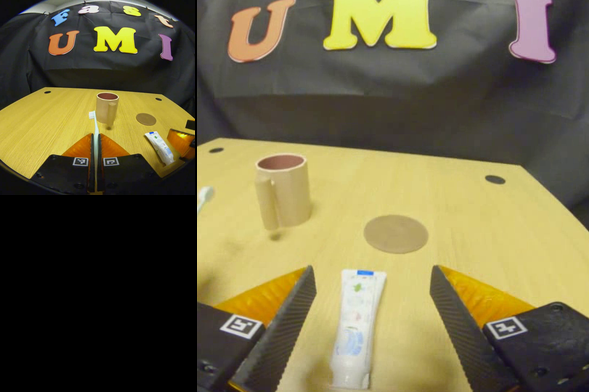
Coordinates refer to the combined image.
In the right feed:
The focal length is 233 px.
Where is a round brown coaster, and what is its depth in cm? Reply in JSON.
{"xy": [397, 233], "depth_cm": 32.1}
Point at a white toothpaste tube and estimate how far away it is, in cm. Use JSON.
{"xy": [356, 326], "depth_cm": 16.2}
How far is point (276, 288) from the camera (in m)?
0.106
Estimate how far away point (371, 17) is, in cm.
58.3
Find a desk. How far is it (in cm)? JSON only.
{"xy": [527, 249], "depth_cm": 26.8}
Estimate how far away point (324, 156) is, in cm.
63.5
